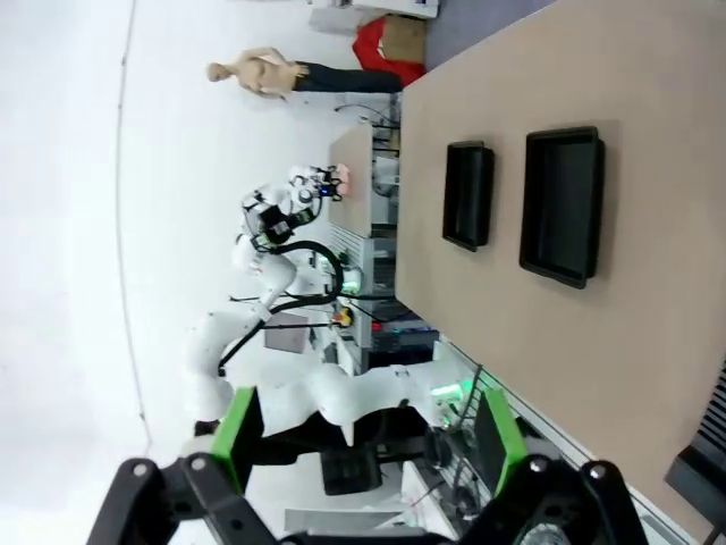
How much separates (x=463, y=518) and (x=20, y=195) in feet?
12.677

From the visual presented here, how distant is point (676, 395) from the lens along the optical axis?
0.315m

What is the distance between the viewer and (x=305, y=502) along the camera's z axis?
310.3cm

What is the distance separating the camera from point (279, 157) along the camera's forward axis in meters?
3.366

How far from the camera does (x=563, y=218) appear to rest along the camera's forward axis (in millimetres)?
492

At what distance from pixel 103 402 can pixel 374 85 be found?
12.160ft

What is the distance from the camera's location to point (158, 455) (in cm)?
341.3

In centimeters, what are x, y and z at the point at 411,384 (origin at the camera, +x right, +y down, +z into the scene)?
(12.6, 26.3, 102.9)

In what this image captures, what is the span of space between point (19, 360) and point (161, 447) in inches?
65.04

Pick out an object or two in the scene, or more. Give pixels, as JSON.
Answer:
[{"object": "long black slotted rack", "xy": [703, 455]}]

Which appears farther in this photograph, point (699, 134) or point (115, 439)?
point (115, 439)

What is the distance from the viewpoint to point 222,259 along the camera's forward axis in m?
3.354

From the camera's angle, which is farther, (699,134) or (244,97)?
(244,97)

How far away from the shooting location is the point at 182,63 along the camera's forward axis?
9.459ft

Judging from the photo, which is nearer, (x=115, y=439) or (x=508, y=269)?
(x=508, y=269)

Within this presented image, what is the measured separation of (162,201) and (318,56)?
189.3 centimetres

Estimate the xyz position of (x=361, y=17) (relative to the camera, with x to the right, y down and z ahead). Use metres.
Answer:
(-0.013, -2.300, 2.995)

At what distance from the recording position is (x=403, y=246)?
1.099 m
